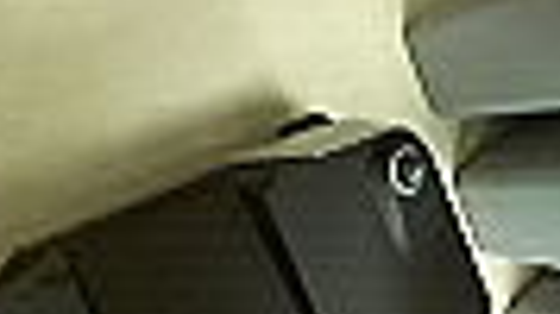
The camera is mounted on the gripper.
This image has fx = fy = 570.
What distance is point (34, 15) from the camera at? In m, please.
About 0.773 m
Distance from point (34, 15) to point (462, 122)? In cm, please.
About 76.1 cm
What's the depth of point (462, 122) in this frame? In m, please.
About 1.117 m
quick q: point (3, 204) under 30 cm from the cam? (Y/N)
N
